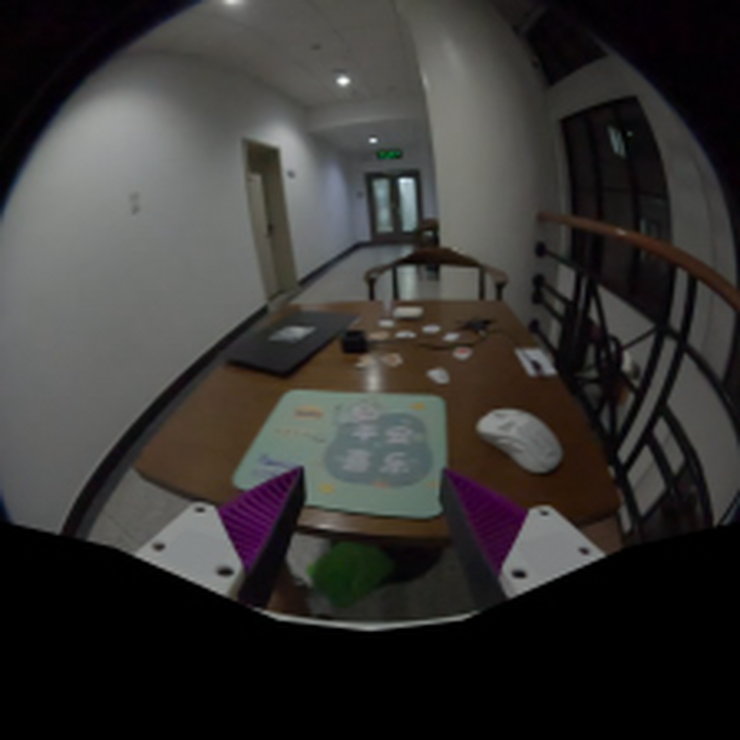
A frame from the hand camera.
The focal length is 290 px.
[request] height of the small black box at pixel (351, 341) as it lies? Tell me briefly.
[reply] I'd say 0.029 m.
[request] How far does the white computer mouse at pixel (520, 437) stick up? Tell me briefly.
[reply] It stands 0.038 m high.
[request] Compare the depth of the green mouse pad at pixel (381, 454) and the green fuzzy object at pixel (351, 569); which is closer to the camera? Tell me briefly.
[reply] I'd say the green mouse pad.
